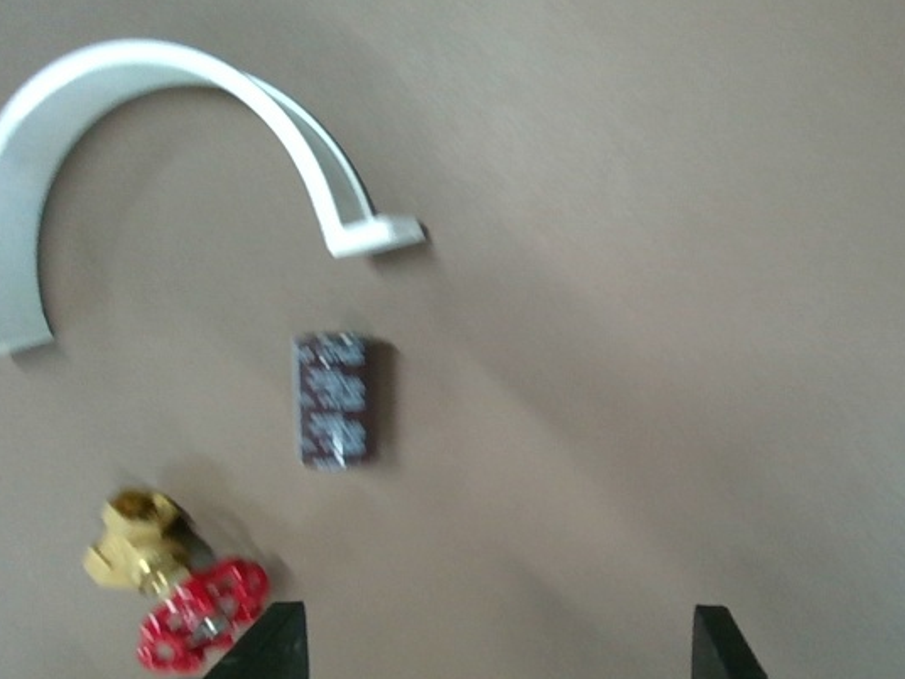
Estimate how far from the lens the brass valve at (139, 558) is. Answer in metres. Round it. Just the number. 0.26
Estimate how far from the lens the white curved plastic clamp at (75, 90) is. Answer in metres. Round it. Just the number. 0.24
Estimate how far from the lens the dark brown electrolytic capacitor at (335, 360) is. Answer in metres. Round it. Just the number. 0.23
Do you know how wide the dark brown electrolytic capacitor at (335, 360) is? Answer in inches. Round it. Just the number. 1
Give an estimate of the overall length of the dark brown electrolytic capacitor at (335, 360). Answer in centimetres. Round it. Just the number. 5
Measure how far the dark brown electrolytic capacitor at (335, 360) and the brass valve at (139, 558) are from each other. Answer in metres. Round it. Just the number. 0.12
